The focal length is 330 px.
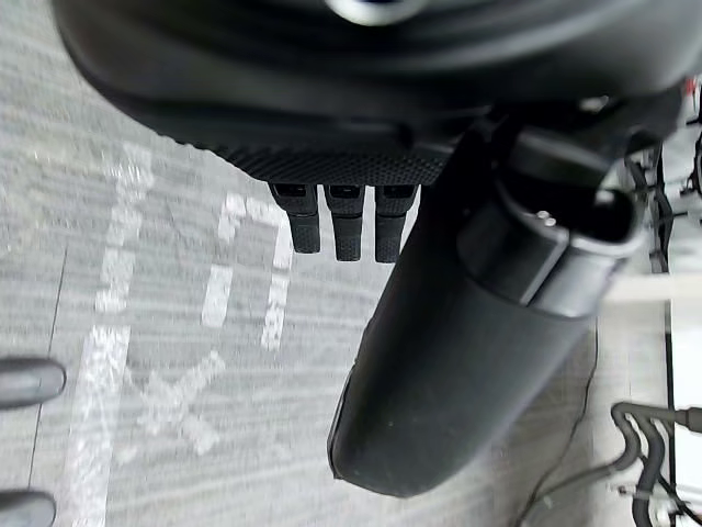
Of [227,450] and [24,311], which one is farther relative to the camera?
[227,450]

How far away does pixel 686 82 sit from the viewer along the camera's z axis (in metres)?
0.041

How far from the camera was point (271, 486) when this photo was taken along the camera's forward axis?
2.165 ft

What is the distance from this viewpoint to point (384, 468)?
7.6cm

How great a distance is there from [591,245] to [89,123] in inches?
27.18

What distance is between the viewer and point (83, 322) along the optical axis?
18.98 inches

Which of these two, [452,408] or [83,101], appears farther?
[83,101]

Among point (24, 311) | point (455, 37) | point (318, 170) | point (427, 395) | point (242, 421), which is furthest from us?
point (242, 421)

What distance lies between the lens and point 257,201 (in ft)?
2.206

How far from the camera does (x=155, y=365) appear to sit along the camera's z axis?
54.7 cm

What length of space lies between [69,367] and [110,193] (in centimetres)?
26.6

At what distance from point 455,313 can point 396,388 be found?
21mm

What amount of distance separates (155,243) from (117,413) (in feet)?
0.906

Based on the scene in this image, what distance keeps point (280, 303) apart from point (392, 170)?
25.68 inches

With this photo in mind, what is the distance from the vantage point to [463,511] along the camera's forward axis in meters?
1.041

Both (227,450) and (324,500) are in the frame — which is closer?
(227,450)

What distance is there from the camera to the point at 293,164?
7.9 centimetres

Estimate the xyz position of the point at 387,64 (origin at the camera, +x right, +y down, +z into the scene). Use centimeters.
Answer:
(0.2, -2.6, 3.9)

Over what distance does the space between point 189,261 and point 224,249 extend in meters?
0.066

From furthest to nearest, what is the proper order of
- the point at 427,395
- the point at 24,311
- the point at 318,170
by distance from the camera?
the point at 24,311 → the point at 318,170 → the point at 427,395

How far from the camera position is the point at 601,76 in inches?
1.53

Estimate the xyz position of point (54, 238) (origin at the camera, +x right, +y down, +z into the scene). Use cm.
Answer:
(-45.2, -5.9, 46.5)

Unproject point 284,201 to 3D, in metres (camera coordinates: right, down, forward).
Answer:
(-0.033, -0.031, 0.129)
